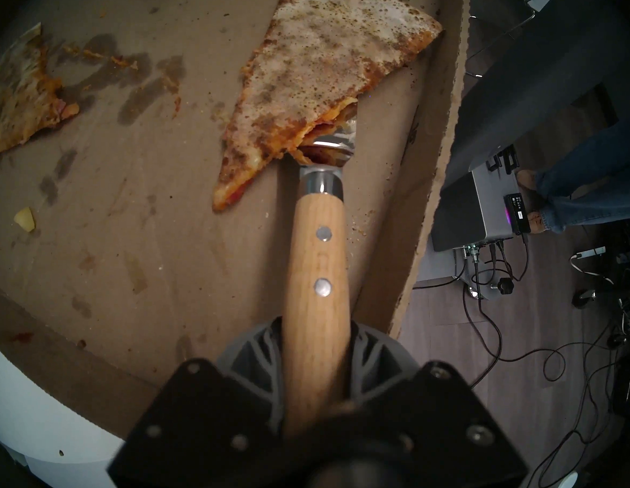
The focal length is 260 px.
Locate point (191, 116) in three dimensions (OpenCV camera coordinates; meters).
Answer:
(-0.080, -0.083, 0.161)

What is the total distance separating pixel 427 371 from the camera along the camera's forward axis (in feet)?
0.248

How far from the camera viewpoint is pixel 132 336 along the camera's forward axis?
13.6 centimetres

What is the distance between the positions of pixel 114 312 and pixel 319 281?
0.124 m

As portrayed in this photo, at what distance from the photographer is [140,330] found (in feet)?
0.450

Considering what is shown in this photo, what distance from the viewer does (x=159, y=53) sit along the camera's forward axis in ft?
0.547

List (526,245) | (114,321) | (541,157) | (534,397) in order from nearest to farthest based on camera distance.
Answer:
(114,321) < (526,245) < (534,397) < (541,157)

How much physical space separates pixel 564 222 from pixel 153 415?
1.331 meters

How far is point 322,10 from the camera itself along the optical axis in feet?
0.543

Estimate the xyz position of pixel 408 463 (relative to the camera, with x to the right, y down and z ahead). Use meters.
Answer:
(0.019, 0.045, 0.046)

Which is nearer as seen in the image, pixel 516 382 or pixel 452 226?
pixel 452 226

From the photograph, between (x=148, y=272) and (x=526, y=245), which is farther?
(x=526, y=245)

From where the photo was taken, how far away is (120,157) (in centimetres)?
15.2

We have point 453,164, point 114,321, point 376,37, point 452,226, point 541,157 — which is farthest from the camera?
point 541,157

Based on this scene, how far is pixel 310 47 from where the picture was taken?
0.158 meters

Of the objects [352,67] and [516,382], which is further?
[516,382]

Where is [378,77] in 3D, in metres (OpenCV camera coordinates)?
(0.040, -0.107, 0.158)

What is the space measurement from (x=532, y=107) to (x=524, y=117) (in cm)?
2.7

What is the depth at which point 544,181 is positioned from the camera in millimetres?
955

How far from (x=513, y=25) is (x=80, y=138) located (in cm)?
227.3

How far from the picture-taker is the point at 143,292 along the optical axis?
0.462 ft

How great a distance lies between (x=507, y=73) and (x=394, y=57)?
0.884 ft

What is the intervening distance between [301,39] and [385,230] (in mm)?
138
